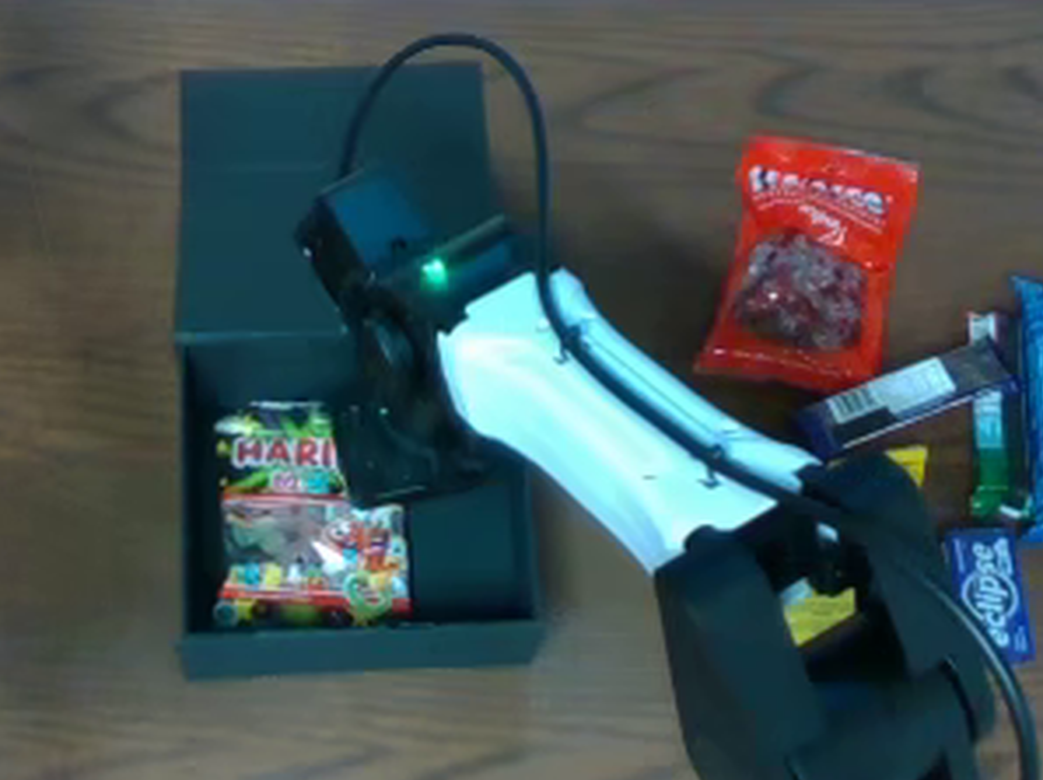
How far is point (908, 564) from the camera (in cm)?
53.7
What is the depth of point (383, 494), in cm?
84.9
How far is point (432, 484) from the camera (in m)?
0.852
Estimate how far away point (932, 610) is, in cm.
54.4
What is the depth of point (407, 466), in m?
0.845
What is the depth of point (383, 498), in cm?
85.5
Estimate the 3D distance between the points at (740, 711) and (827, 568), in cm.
7.8
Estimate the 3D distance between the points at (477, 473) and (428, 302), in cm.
19.6
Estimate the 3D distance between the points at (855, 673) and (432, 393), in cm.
23.4
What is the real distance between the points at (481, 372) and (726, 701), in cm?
18.5
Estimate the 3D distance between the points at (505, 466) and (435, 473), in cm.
3.9
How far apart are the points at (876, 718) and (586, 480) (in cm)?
14.2
